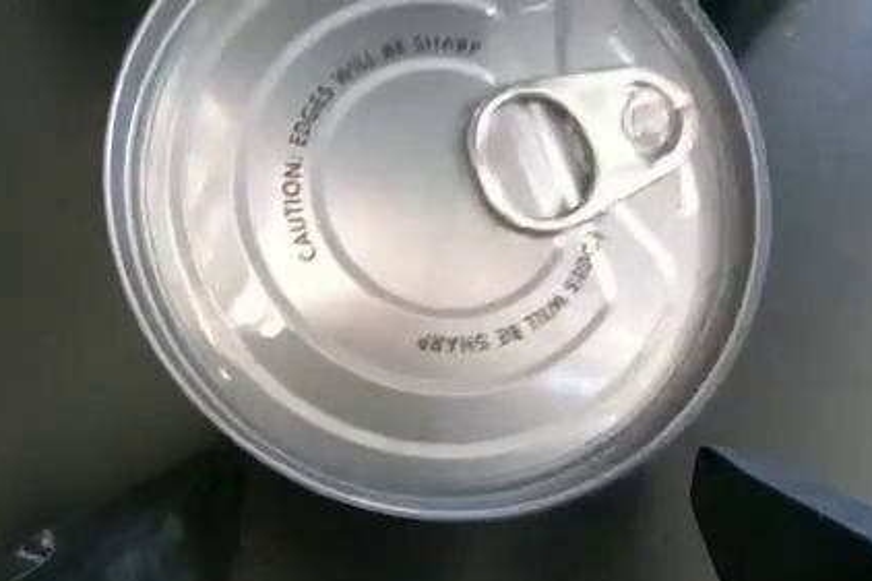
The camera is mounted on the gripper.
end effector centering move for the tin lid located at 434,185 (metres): 0.01 to the left, 0.05 up
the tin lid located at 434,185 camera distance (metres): 0.09
